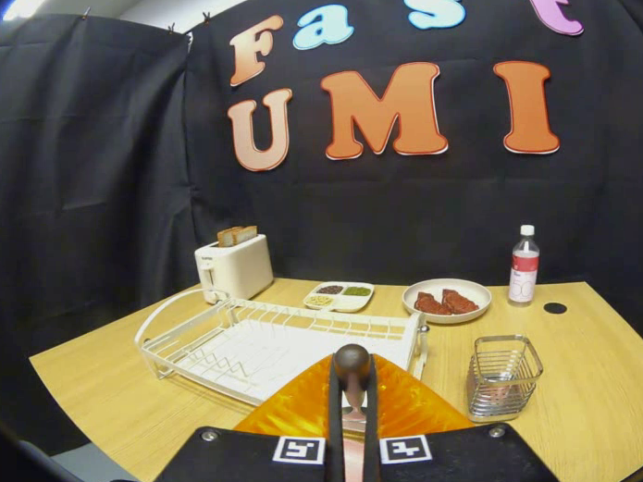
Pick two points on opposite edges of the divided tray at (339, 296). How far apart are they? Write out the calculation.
Actual span ≈ 15.2 cm
Edge pixels: (306, 295), (370, 298)
Span in pixels = sqrt((370 - 306)^2 + (298 - 295)^2) = 64 px
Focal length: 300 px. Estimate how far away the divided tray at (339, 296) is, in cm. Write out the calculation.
Distance from the camera = focal length * actual span / span in pixels = 300 * 15.2 / 64 = 71.2 cm
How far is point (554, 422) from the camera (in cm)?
22.2
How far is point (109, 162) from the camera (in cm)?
79.3
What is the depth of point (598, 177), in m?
0.583
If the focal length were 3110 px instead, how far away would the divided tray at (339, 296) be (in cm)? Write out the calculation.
Distance from the camera = focal length * actual span / span in pixels = 3110 * 15.2 / 64 = 738.6 cm
